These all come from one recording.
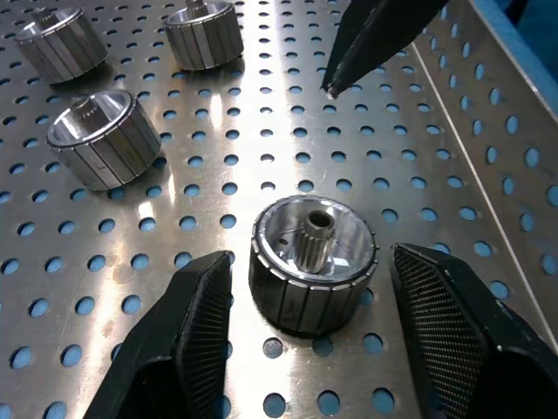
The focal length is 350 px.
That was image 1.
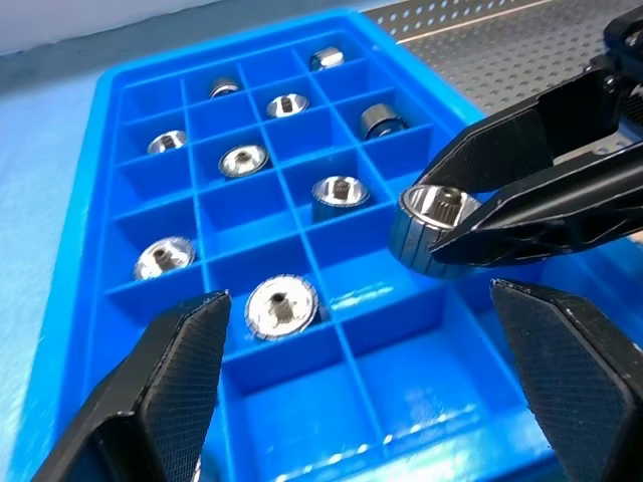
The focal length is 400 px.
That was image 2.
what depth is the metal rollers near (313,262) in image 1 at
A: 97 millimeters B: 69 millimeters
A
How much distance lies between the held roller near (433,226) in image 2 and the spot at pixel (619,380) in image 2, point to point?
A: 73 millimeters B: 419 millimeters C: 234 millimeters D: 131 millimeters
A
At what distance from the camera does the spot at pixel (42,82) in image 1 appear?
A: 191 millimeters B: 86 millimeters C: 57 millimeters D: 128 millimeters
A
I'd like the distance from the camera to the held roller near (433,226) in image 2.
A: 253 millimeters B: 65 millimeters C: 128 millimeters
C
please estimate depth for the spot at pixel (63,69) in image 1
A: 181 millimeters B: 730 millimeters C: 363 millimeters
A
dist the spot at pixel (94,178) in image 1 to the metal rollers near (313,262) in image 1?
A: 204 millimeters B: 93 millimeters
B
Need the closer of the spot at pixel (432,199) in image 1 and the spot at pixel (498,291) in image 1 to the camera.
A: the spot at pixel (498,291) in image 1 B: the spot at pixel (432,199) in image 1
A
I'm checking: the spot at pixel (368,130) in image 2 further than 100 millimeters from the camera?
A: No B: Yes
B
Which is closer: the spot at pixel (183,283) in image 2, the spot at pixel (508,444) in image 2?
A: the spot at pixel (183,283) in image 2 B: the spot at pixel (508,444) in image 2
B
